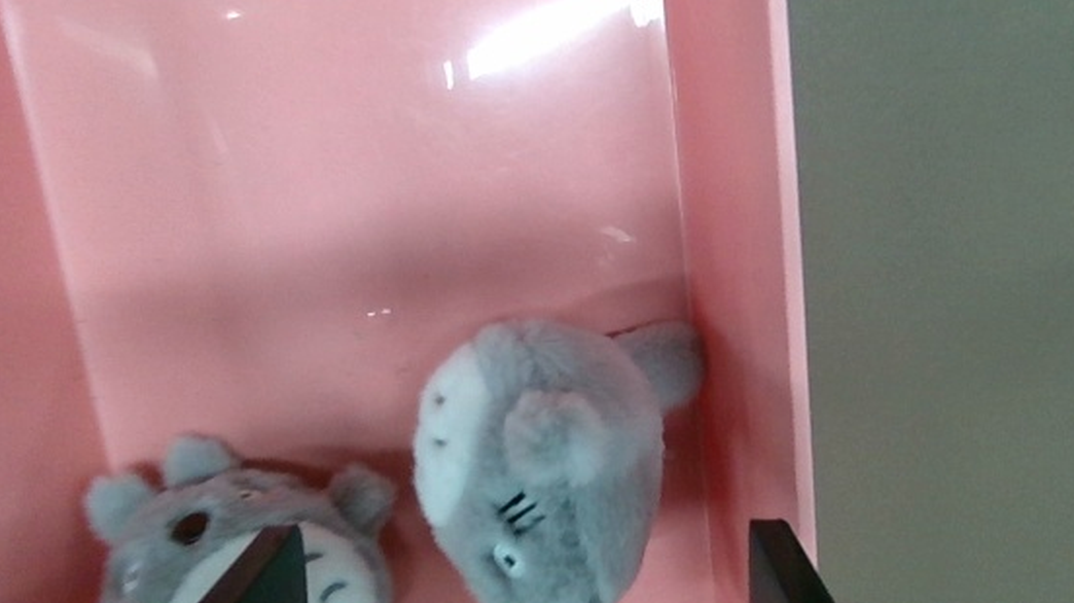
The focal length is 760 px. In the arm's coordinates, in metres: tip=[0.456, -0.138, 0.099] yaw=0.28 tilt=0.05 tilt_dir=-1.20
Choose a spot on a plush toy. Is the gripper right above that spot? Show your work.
Plush toy: pixel (539, 425)
Spot straight below the gripper: (532, 479)
Error right in the picture ≈ 0.002 m
Error up in the picture ≈ 0.014 m
Picture right, in the arm's axes = (cos(yaw), sin(yaw)) = (cos(0.28), sin(0.28)) = (0.961, 0.276)
Picture up, in the arm's axes = (-sin(yaw), cos(yaw)) = (-0.276, 0.961)
Move = error right · picture right + error up · picture up = 0.002 · (0.961, 0.276) + 0.014 · (-0.276, 0.961) = (-0.002, 0.014) m
New position = tip + move = (0.456, -0.138) + (-0.002, 0.014) = (0.454, -0.124) m
Length of the move = √((-0.002)² + 0.014²) = 0.014 m
Lined up (within 0.02 m)? 0.014 < 0.02, so yes
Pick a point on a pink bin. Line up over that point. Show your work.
Pink bin: pixel (335, 82)
Spot straight below the gripper: (532, 479)
Error right in the picture ≈ -0.067 m
Error up in the picture ≈ 0.105 m
Picture right, in the arm's axes = (cos(yaw), sin(yaw)) = (cos(0.28), sin(0.28)) = (0.961, 0.276)
Picture up, in the arm's axes = (-sin(yaw), cos(yaw)) = (-0.276, 0.961)
Move = error right · picture right + error up · picture up = -0.067 · (0.961, 0.276) + 0.105 · (-0.276, 0.961) = (-0.093, 0.082) m
New position = tip + move = (0.456, -0.138) + (-0.093, 0.082) = (0.363, -0.056) m
Length of the move = √((-0.093)² + 0.082²) = 0.124 m
Lined up before the move (within 0.02 m)? 0.124 ≥ 0.02, so no
